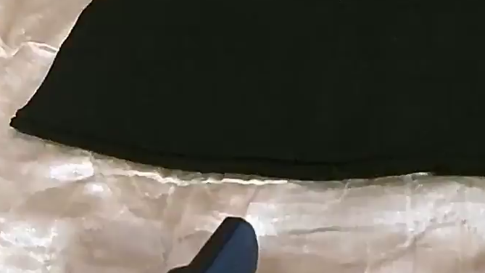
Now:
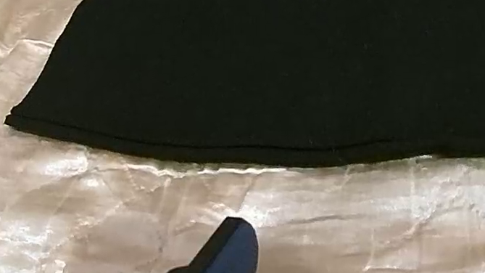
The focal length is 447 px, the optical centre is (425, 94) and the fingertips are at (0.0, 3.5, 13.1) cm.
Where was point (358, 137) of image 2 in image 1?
[358, 153]
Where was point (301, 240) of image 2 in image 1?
[302, 250]
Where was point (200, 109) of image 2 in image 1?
[204, 120]
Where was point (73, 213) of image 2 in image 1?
[78, 217]
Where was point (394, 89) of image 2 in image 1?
[392, 107]
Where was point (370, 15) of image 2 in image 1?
[371, 33]
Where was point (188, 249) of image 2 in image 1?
[190, 252]
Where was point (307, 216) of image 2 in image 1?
[308, 226]
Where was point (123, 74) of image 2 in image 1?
[128, 81]
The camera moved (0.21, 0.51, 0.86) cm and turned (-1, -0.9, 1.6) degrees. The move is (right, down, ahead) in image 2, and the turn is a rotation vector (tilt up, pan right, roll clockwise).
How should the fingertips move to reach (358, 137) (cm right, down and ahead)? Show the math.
Match in image 1: (358, 153)
Lens distortion: too large to triangulate
Estimated depth ~ 16.8 cm
Right of the camera = (x - centre x) * depth / focal length = (358 - 425) * 16.8 / 447 = -2.5 cm
Down from the camera = (y - centre y) * depth / focal length = (137 - 94) * 16.8 / 447 = 1.6 cm
Offset = (right, down, depth) - fingertips = (-2.5, 1.6, 16.8) - (0.0, 3.5, 13.1) = (-2.5, -1.9, 3.7) cm
Would the fingertips close on that exact spot? no
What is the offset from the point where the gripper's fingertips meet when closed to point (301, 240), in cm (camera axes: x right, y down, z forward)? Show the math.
Match in image 1: (302, 250)
Lens distortion: large, but it has little effect on this depth
With the camera's turn undone = (302, 250) rotated by (1, 0.9, -1.6) degrees = (314, 244)
Parallax in x = 314 - 301 = 13 px
Pixels from centre = 314 - 425 = -111 px
Depth = (focal length * move right - pixels from centre * move ahead) / parallax = (447 * 0.21 - (-111) * 0.86) / 13 = (93.87 - (-95.46)) / 13 = 189.33 / 13 = 14.6 cm
Right of the camera ~ -4.3 cm
Down from the camera ~ 5.1 cm
Offset = (right, down, depth) - fingertips = (-4.3, 5.1, 14.6) - (0.0, 3.5, 13.1) = (-4.3, 1.6, 1.5) cm
Would the fingertips close on that exact spot? no
